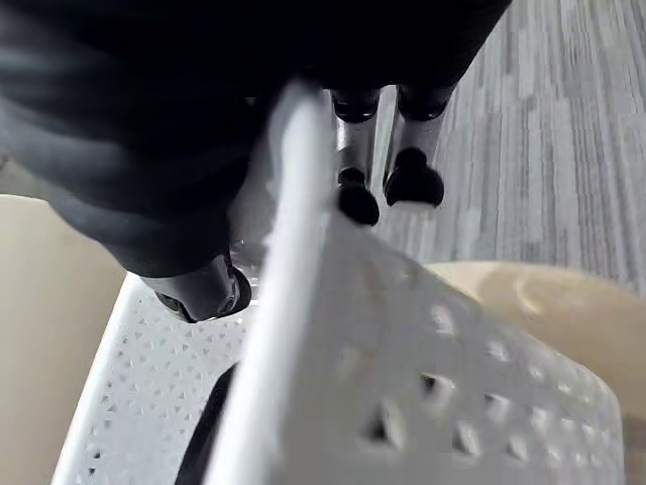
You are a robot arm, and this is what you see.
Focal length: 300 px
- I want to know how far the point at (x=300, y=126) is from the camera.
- 5.4 centimeters
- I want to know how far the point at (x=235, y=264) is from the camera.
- 8.5 centimeters
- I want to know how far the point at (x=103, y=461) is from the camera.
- 16.9 centimeters
